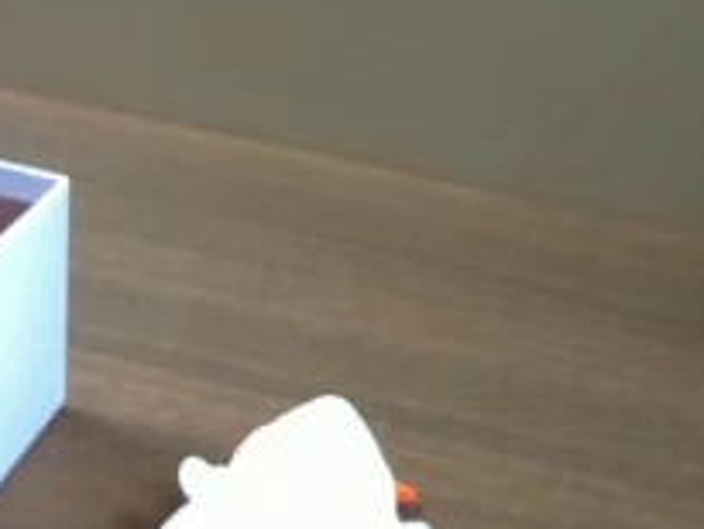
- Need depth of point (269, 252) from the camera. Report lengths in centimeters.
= 53.3
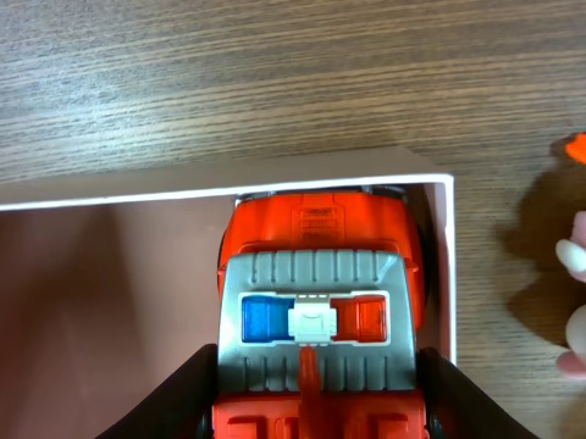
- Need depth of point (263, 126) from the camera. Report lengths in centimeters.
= 18.7
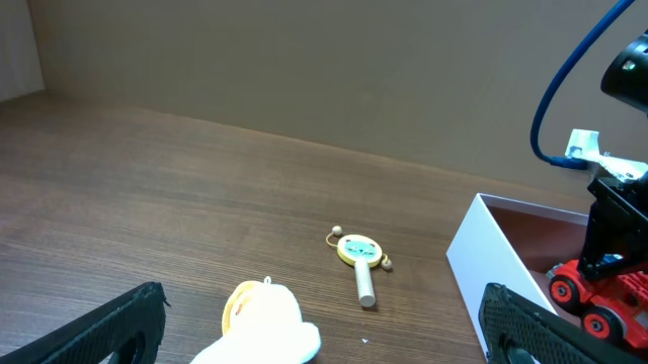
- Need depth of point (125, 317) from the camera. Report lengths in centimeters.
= 7.7
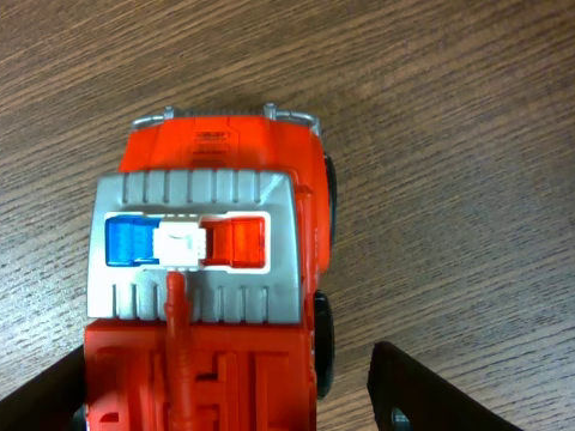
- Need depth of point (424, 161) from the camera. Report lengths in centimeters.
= 13.8
